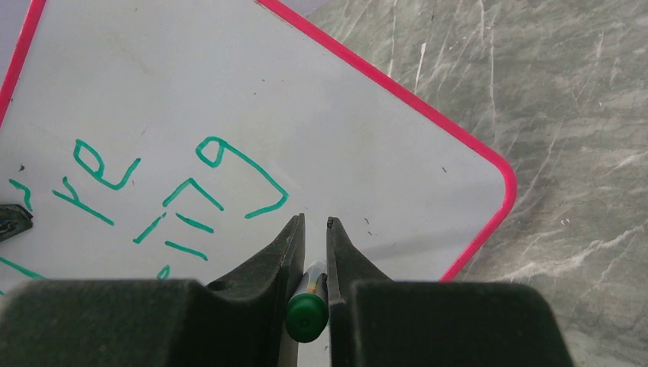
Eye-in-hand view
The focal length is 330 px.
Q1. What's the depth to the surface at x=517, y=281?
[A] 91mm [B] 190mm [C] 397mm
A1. [B] 190mm

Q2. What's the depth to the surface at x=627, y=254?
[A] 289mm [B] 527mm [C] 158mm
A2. [C] 158mm

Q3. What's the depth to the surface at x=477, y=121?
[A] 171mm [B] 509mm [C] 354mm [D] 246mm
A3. [D] 246mm

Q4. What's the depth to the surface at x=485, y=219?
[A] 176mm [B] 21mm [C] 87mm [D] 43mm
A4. [A] 176mm

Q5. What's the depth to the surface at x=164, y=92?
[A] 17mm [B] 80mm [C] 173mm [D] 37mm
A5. [C] 173mm

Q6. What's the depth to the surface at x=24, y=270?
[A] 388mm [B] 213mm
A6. [B] 213mm

